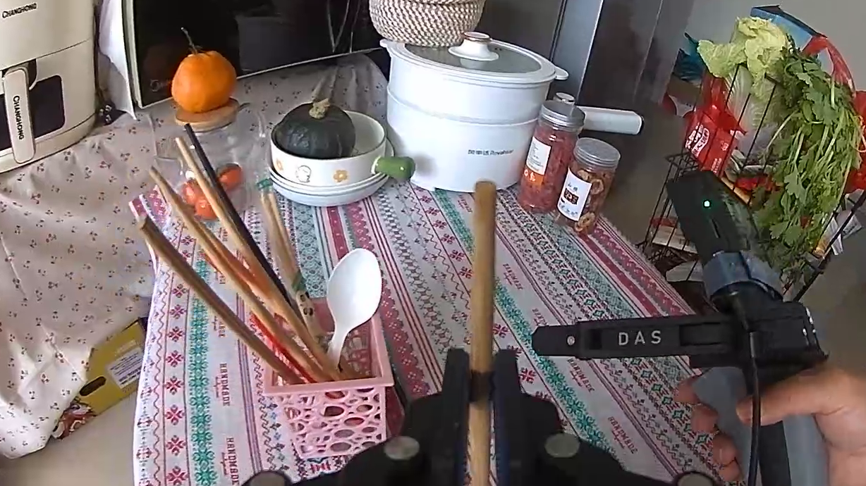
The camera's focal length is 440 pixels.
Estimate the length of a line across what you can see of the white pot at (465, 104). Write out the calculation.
Actual size ~ 20.0 cm
Edge pixels: (387, 118), (540, 106)
Size in the image = sqrt((540 - 387)**2 + (118 - 106)**2) = 153 px
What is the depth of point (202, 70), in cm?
37.5
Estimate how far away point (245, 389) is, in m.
0.309
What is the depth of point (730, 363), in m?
0.176
